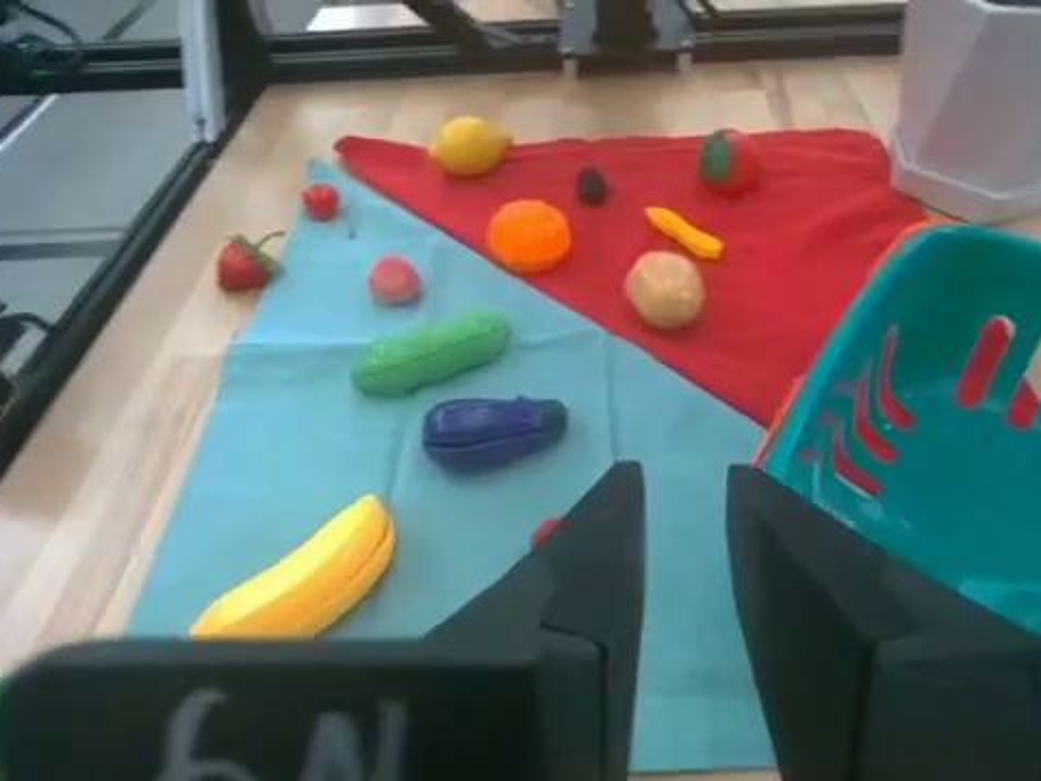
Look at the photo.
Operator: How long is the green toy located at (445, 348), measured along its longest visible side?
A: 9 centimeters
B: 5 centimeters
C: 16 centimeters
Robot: A
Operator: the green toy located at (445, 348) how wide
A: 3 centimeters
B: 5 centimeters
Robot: A
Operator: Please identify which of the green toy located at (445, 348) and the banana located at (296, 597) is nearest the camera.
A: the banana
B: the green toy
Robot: A
